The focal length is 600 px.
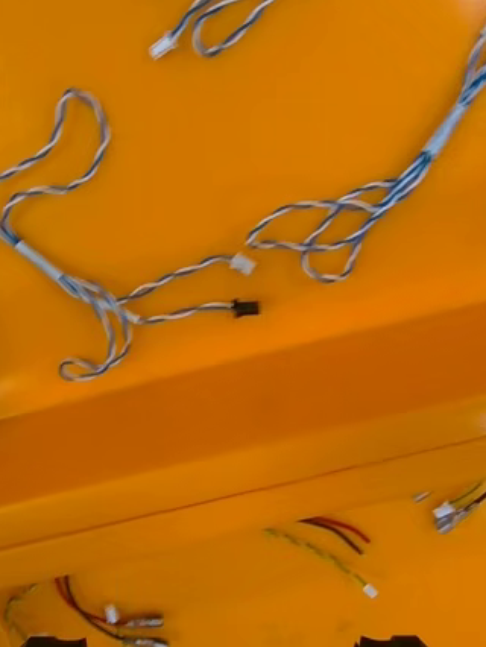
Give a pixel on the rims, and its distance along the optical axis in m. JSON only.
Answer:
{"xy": [254, 439], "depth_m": 0.192}

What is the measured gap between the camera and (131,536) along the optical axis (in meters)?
0.193

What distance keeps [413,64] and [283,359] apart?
116 mm

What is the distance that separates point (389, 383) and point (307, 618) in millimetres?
150

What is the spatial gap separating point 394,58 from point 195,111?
0.071 meters

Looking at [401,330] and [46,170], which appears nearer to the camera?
[46,170]

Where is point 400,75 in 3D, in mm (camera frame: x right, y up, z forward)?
(55, 87, 217)

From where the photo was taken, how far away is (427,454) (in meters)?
0.191

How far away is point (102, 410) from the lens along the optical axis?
23.5cm

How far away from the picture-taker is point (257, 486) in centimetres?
19.1

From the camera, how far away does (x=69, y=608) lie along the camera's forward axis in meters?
0.275

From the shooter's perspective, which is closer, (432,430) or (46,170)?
(432,430)

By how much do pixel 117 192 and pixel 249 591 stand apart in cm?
19.2

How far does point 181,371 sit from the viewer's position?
0.246 meters

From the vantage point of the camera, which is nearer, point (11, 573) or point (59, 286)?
point (11, 573)

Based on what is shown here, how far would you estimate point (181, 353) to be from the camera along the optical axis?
243 millimetres

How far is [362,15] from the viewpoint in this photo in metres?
0.210

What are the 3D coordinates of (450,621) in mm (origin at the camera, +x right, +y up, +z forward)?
(105, -151, 294)
